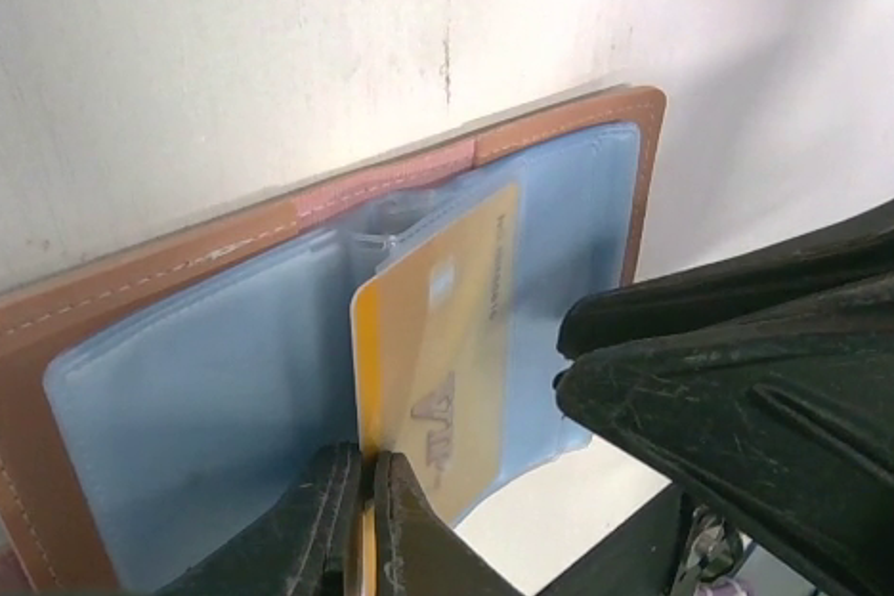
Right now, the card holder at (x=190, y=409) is 0.041 m from the gripper tips.
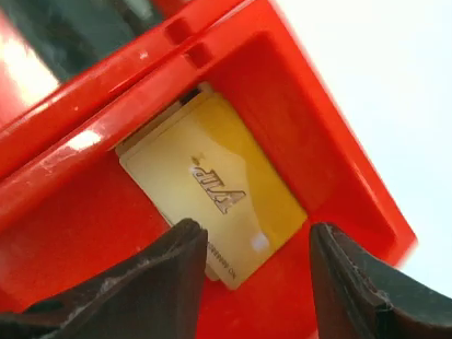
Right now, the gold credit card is 0.071 m from the gripper tips.
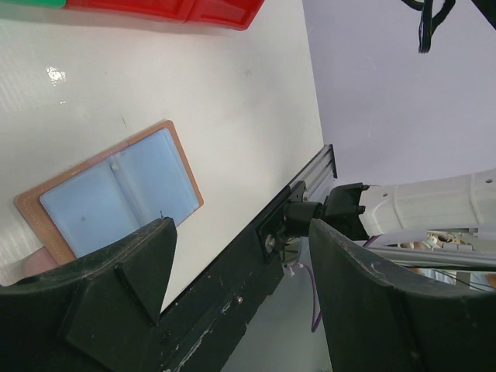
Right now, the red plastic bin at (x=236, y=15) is 0.309 m from the gripper tips.
